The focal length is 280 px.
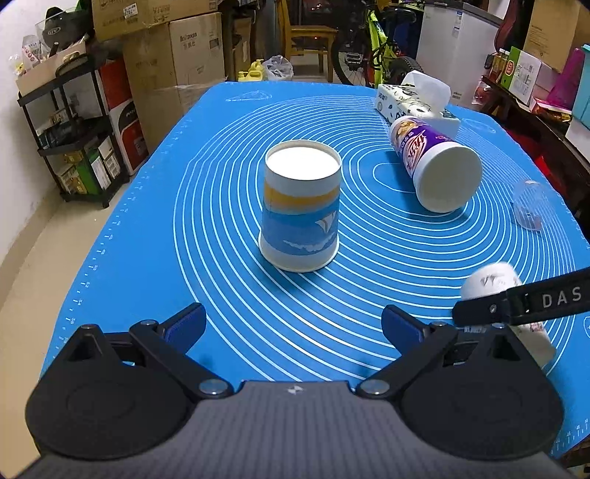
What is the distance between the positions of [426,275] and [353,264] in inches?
2.62

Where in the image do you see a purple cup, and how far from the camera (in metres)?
[431, 162], 0.228 metres

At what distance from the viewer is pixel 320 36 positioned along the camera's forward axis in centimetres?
156.9

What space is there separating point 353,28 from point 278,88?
46.14 inches

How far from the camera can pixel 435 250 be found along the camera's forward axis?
0.237m

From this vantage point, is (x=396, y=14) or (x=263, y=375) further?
(x=396, y=14)

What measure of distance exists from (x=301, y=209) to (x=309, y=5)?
3.122 metres

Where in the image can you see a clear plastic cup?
(529, 205)

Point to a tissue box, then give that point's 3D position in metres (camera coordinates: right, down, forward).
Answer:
(417, 101), at (0.184, -0.210, 0.350)

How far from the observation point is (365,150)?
346 millimetres

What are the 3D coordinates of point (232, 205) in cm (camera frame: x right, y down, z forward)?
(-6.3, -3.5, 27.0)

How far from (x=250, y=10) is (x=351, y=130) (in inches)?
58.45

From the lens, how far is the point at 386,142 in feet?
1.200

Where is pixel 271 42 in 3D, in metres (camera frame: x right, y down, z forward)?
(-0.184, -1.511, 1.707)

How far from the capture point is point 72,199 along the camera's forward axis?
36.15 inches

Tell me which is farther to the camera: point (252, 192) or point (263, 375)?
point (252, 192)

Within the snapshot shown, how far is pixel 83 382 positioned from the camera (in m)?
0.047

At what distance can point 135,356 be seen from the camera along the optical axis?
3.19 inches

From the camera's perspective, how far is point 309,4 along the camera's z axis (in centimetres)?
210.4

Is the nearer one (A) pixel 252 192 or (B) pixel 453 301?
(B) pixel 453 301
